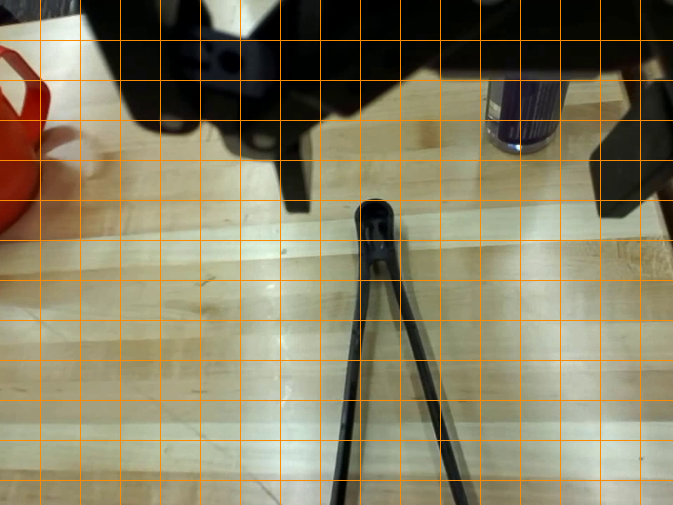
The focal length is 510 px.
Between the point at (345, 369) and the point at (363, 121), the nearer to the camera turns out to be the point at (345, 369).
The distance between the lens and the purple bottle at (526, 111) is 26.3 centimeters.
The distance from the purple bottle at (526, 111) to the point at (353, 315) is 13.8 centimeters.
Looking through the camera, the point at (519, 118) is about 26.8 centimeters away.
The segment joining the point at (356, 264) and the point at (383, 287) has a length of 2.0 centimeters.
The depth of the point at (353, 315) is 27.0 centimeters.
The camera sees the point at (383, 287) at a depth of 27.4 centimeters.
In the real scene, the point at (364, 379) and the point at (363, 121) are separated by 16.0 centimeters, point to point.
